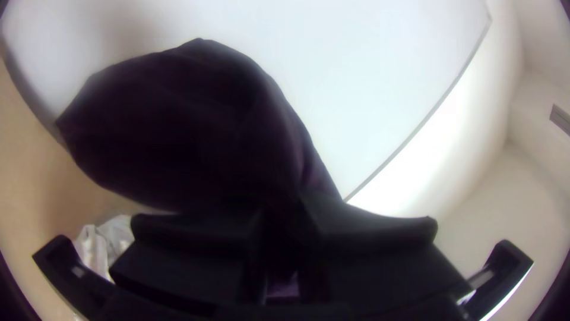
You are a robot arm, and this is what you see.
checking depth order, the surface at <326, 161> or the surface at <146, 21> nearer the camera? the surface at <146, 21>
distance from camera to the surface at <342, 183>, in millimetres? 604 mm
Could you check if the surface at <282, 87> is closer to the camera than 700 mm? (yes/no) yes
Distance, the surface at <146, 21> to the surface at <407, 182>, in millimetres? 939 mm
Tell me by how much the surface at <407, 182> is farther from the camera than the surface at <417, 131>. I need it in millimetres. 105 mm
